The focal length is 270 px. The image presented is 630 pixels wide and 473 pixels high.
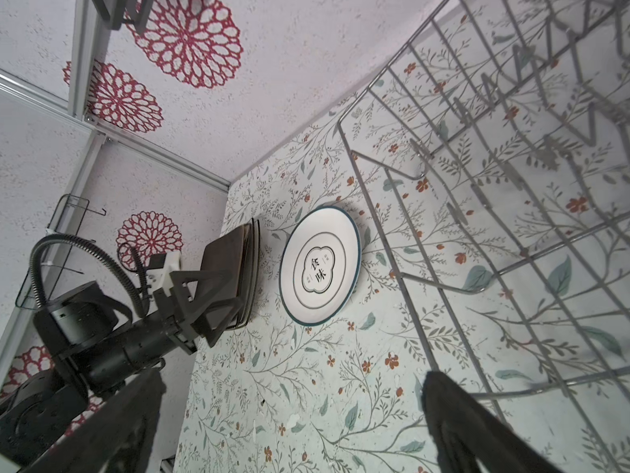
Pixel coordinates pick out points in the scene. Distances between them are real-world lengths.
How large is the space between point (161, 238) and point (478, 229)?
2.521ft

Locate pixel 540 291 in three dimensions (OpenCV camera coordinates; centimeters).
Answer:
(18.9, 4.3, 24.6)

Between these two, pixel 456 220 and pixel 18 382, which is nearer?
pixel 456 220

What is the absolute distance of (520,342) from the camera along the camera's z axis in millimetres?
246

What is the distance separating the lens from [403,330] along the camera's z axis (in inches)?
12.57

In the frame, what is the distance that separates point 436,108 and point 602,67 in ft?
0.491

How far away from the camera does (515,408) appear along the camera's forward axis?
236 millimetres

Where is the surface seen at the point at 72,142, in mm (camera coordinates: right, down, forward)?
(-615, -223, 638)

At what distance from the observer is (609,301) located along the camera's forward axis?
0.217 m

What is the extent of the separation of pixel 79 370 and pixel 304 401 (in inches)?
11.32

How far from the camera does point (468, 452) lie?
7.9 cm

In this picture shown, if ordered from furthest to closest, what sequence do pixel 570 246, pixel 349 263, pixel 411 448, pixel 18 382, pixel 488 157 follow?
pixel 18 382
pixel 349 263
pixel 488 157
pixel 411 448
pixel 570 246

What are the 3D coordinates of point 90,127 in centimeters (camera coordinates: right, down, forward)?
(-58.1, -26.5, 65.6)

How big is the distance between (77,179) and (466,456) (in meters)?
0.845

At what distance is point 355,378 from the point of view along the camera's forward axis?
0.345m

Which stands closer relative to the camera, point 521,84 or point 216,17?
point 521,84

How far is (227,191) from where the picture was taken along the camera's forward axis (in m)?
0.922

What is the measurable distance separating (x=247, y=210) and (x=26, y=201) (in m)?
0.493

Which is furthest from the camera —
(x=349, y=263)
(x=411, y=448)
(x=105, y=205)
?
(x=105, y=205)

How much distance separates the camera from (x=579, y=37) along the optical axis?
0.276 metres

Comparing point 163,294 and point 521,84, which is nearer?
point 521,84

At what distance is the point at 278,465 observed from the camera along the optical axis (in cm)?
39.2

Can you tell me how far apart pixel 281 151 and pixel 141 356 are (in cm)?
49.4
